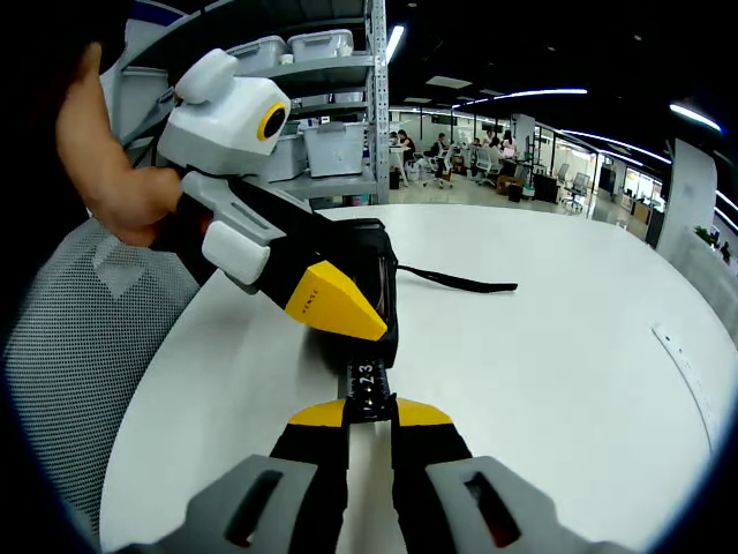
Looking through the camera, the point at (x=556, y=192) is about 3.508 meters away.
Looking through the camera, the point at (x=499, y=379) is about 0.147 meters away.
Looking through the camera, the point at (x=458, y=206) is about 0.504 meters away.
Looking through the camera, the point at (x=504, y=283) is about 0.231 meters away.
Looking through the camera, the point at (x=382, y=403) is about 0.112 meters away.
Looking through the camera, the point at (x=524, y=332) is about 0.182 meters away.
